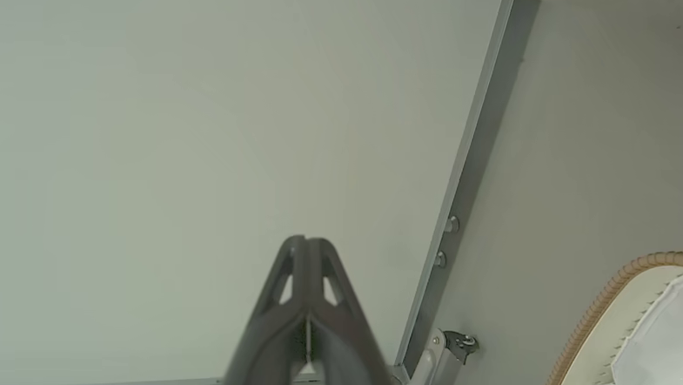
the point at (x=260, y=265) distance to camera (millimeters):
806
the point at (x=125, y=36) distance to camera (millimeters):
583
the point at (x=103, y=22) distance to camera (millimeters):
568
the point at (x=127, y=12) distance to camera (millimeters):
571
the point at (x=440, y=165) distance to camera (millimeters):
791
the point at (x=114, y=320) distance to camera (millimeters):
791
